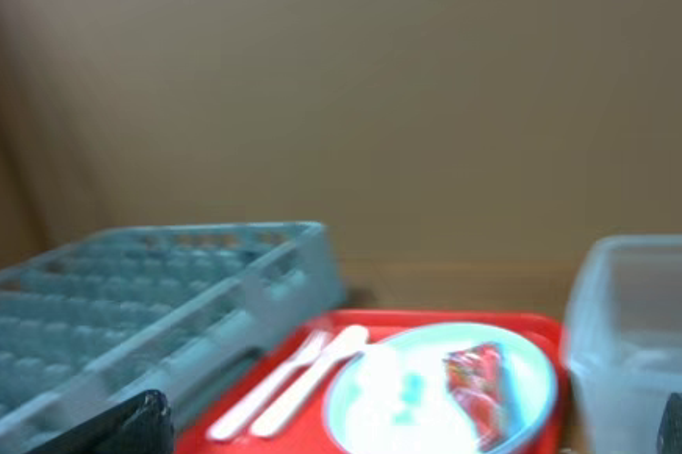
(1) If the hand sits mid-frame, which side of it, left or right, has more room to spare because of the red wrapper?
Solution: left
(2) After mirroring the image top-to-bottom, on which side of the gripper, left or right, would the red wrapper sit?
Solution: right
